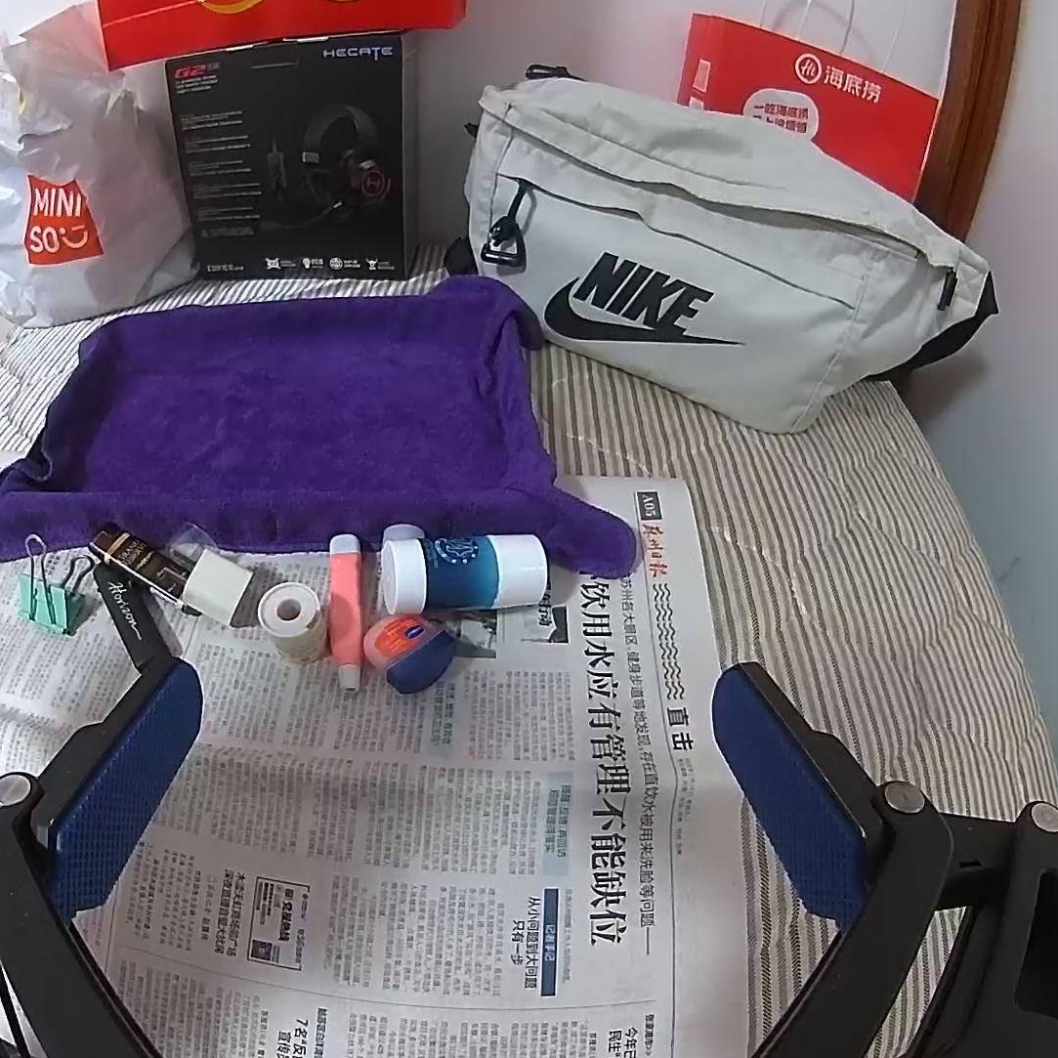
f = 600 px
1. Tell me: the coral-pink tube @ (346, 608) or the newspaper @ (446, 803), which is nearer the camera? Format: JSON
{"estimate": "newspaper"}
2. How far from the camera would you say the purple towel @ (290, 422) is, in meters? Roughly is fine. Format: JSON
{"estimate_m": 0.39}
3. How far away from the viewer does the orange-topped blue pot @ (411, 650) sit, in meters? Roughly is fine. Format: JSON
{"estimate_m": 0.27}
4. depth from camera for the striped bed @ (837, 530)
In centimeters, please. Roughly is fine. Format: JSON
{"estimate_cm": 34}
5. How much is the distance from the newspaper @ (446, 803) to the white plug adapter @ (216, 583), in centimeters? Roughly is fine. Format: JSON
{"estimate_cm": 15}
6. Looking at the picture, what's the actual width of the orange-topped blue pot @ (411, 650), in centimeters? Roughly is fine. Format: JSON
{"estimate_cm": 4}
